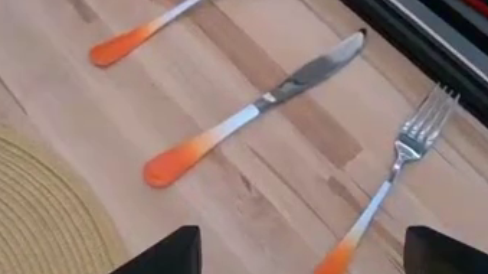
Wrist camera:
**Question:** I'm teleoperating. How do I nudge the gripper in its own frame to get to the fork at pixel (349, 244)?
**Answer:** right by 0.048 m / down by 0.111 m / forward by 0.199 m

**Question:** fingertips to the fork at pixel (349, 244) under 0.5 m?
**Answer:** yes

